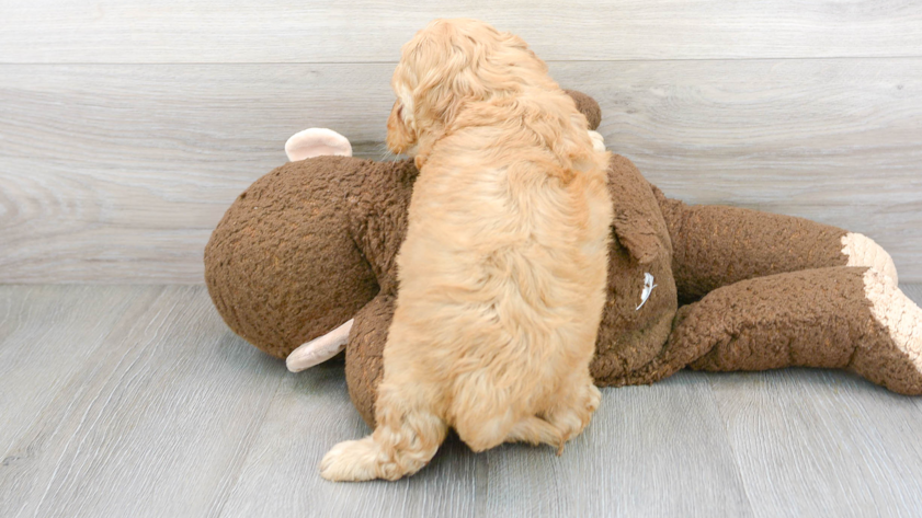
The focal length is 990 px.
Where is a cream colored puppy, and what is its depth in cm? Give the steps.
Pixel: (488, 256)
Edge pixels: (475, 450), (508, 33)
Span in the image = √((508 − 475)² + (450 − 33)²) = 418 px
Actual span ≈ 29.5 cm
Depth = focal length × actual span ÷ span in the image = 990 × 29.5 ÷ 418 = 69.9 cm
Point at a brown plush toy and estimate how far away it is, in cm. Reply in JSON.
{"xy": [655, 278], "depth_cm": 82.0}
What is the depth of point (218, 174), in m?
0.948
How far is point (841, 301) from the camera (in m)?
0.812
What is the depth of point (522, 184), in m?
0.689
